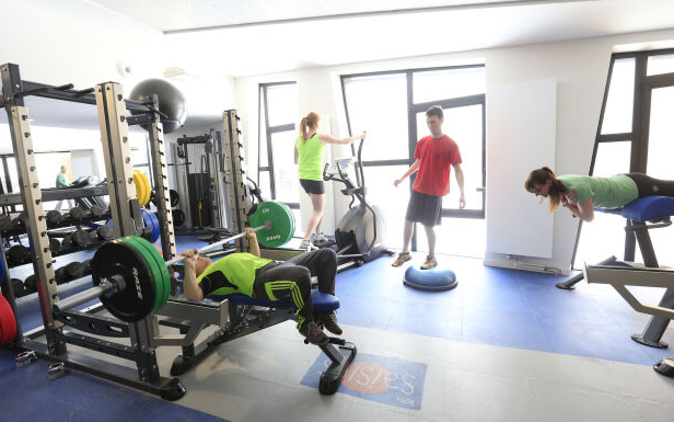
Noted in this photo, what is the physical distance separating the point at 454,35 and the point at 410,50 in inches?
23.6

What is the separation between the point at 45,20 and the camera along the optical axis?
2.78 m

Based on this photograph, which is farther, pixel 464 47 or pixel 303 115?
pixel 303 115

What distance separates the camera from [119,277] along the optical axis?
142 cm

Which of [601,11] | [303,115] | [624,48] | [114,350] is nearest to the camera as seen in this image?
[114,350]

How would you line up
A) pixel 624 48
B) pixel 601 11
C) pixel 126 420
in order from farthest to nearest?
pixel 624 48 → pixel 601 11 → pixel 126 420

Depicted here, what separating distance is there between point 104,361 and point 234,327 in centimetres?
78

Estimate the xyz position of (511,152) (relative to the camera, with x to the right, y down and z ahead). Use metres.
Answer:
(1.71, -0.57, 3.38)

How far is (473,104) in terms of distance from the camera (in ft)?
12.7

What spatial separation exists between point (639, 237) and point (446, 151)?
1604mm

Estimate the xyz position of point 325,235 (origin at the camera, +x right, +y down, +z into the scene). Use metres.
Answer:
(-0.16, 0.34, 4.88)

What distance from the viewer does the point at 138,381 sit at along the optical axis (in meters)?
1.85

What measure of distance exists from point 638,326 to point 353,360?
6.41 ft

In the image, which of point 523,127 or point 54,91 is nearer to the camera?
point 54,91

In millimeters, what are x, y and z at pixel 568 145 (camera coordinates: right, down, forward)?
(2220, -630, 3315)

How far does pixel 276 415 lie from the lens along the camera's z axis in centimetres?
162

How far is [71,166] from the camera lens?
26.9 ft

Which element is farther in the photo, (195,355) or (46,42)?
(46,42)

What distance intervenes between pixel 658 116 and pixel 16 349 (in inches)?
216

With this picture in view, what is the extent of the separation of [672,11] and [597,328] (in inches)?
95.5

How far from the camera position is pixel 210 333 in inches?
94.5

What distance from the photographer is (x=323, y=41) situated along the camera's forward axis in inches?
136

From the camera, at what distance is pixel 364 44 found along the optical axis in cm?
354
